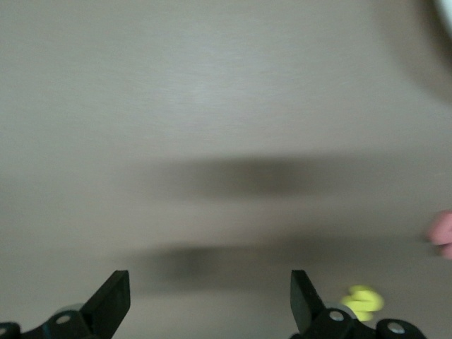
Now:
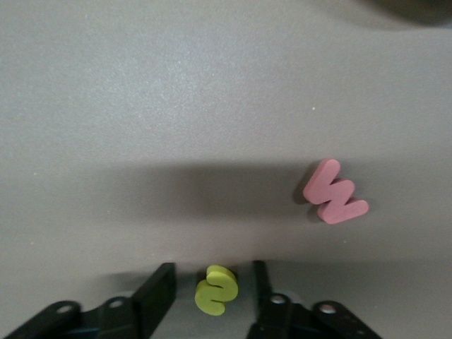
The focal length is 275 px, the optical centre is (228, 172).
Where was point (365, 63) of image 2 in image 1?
out of view
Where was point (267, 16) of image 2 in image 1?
[405, 110]
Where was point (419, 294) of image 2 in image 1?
out of view
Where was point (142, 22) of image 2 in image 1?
[314, 118]
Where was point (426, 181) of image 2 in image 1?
out of view
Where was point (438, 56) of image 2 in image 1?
out of view
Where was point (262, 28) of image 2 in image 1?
[400, 119]
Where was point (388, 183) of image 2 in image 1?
out of view
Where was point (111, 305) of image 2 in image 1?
on the gripper
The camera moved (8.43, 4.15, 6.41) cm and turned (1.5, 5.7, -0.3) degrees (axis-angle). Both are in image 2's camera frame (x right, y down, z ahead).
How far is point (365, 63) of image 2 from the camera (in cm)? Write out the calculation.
Same point in image 1: out of view, so can't triangulate
Depth by eye ≈ 14.3 cm
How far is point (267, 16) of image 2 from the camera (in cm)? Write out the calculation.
Same point in image 1: (405, 110)
Lens distortion: small
Corrected for the turn = (405, 110) rotated by (-1.5, -5.7, 0.3) degrees = (368, 122)
Parallax in y = 122 - 16 = 106 px
Pixels from centre = 122 - 172 = -50 px
Depth = (focal length × move down - pixels from centre × move ahead) / parallax = (275 × 4.15 - (-50) × 6.41) / 106 = (1141.25 - (-320.5)) / 106 = 1461.75 / 106 = 13.8 cm
